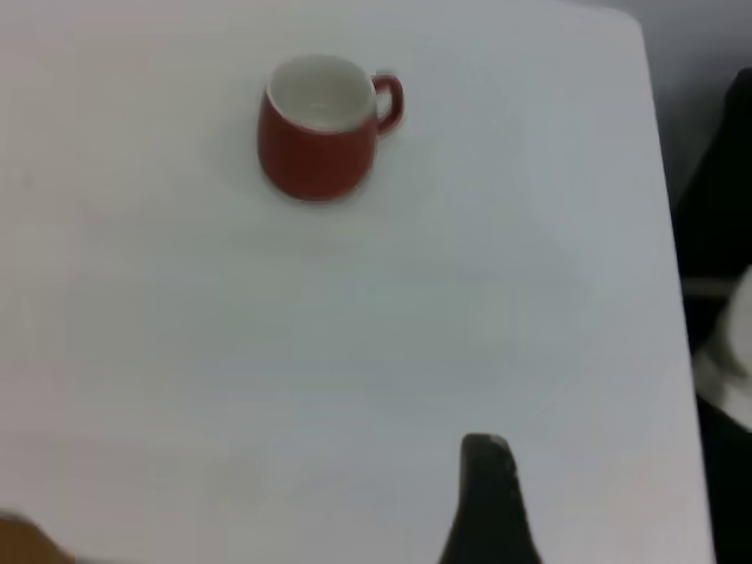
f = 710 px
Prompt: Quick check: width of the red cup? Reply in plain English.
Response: The red cup measures 9.0 centimetres across.

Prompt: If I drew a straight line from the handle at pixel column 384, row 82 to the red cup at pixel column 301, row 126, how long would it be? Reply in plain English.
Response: The distance separating the handle at pixel column 384, row 82 and the red cup at pixel column 301, row 126 is roughly 12.7 centimetres.

